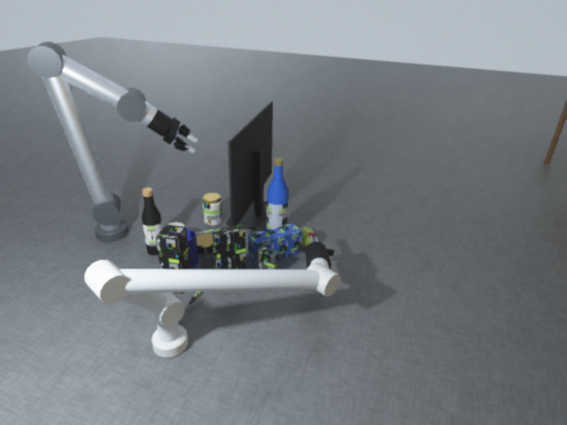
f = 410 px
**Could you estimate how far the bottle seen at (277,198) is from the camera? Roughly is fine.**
approximately 1.4 meters

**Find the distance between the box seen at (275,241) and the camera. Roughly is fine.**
approximately 1.3 meters

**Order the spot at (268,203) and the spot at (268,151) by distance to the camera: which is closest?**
the spot at (268,203)

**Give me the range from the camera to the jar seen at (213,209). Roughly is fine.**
approximately 1.5 meters

